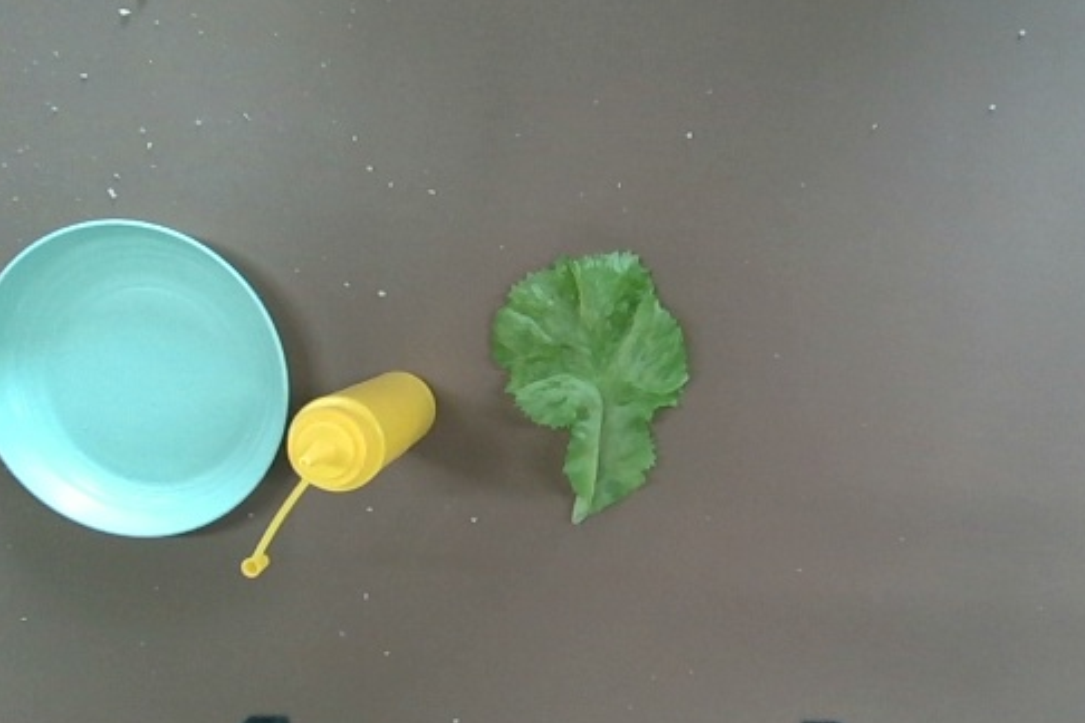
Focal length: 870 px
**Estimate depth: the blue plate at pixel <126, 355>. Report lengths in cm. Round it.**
Somewhere near 55 centimetres.

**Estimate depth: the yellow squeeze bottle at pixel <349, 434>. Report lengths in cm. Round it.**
Somewhere near 41 centimetres.

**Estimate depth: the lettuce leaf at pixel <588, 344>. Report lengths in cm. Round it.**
Somewhere near 54 centimetres.

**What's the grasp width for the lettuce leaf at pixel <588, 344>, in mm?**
110 millimetres

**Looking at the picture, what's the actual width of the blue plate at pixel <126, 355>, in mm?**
It measures about 197 millimetres.

